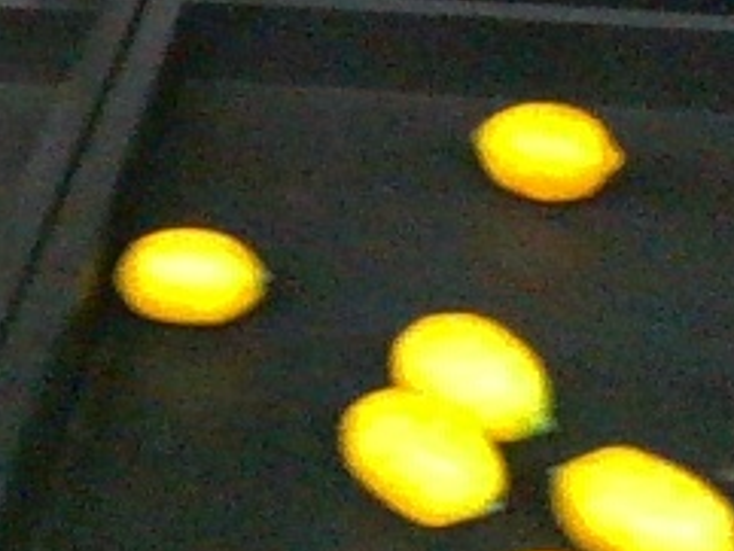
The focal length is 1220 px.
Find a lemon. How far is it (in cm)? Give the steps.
Location: (190, 272)
Endpoints: (191, 226), (191, 327)
Size in the image = 327 - 226 = 101 px
Real size ≈ 6.2 cm
Distance = focal length × real size / size in the image = 1220 × 6.2 / 101 = 74.9 cm
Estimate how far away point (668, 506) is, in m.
0.543
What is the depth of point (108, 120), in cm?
79.3
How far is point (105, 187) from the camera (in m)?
0.725
